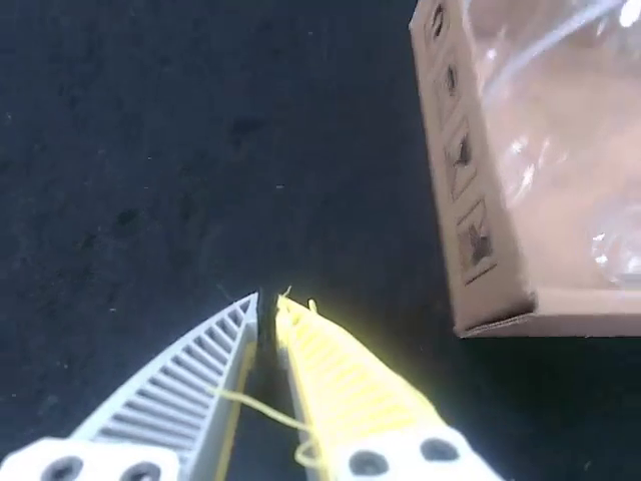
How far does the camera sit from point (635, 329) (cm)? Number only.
15.1
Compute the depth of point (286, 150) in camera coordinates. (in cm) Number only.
18.7
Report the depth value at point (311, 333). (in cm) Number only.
11.8
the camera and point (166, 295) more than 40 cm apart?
No.
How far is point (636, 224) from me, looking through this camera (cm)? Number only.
18.6
